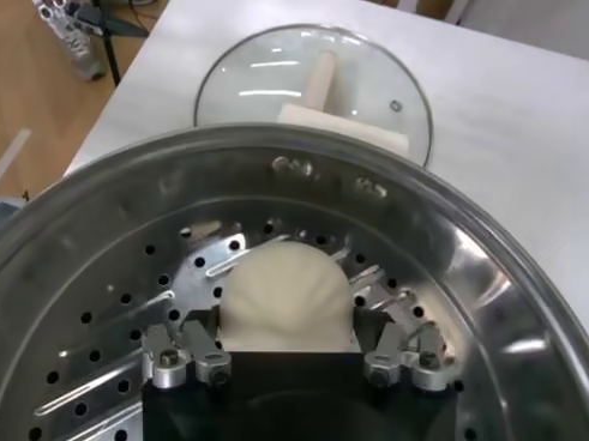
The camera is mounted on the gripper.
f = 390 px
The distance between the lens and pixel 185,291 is 0.238 m.
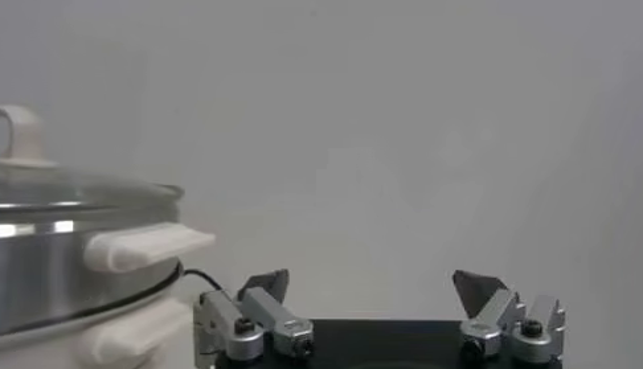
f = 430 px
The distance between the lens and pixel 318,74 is 0.602 m.
